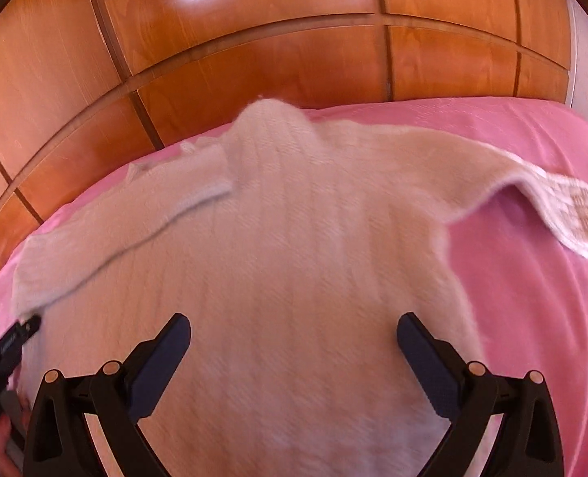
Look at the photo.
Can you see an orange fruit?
no
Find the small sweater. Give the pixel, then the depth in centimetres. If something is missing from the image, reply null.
(293, 259), 14.6 cm
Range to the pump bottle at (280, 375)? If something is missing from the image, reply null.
null
